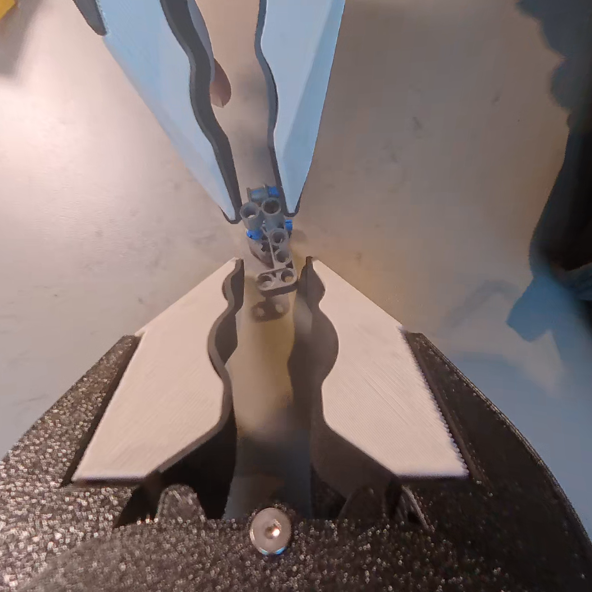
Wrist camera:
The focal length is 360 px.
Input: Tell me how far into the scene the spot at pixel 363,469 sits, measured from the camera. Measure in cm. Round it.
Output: The spot at pixel 363,469 sits about 7 cm away.
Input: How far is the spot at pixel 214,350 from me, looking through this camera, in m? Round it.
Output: Looks like 0.09 m.
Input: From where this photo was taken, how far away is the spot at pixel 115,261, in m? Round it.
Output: 0.16 m from the camera.
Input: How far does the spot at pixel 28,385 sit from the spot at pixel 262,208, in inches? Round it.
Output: It comes to 5 in.
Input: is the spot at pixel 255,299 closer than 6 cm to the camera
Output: No
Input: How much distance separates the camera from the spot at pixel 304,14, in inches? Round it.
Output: About 4 in.
